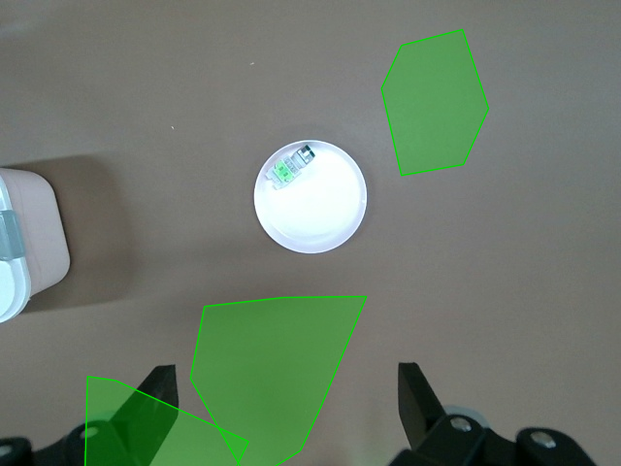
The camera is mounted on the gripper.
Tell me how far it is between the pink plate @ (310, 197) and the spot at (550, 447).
I'd say 0.555 m.

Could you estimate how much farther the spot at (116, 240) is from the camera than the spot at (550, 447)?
The spot at (116, 240) is 0.558 m farther back.

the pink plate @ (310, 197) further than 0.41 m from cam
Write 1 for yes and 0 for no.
1

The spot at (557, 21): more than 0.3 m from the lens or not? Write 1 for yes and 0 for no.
1

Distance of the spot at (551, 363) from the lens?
That's 0.665 m.

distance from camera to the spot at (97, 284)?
Its depth is about 0.662 m.

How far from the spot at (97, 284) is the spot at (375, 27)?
Around 0.641 m, point to point.

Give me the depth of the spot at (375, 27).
I'd estimate 0.593 m.

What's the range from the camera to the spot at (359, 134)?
Somewhere near 0.617 m.

